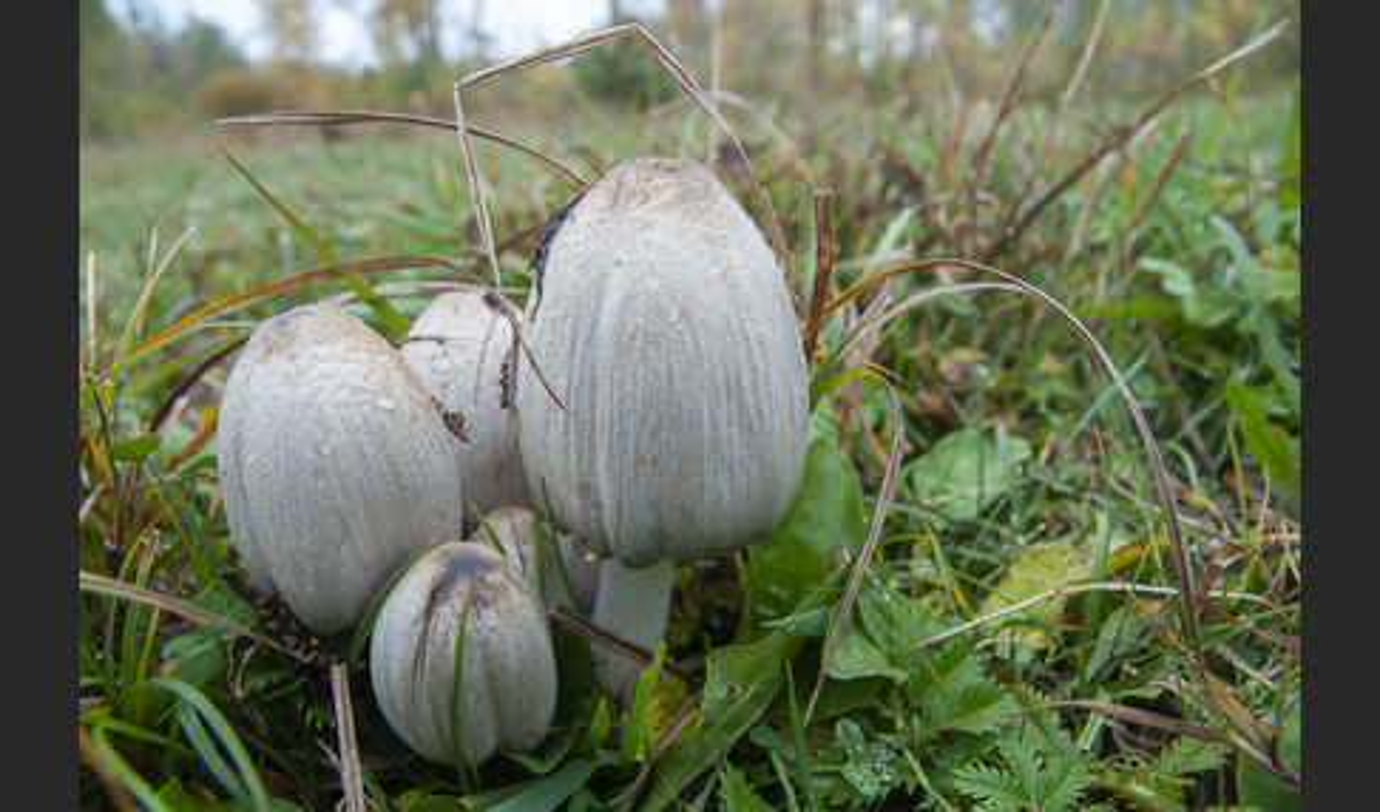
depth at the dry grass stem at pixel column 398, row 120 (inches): 7
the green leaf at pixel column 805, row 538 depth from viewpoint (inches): 8
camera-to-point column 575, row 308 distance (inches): 6
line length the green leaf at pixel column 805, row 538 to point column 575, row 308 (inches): 3
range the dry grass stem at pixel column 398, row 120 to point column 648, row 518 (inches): 4
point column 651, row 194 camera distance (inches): 6
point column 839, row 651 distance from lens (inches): 7
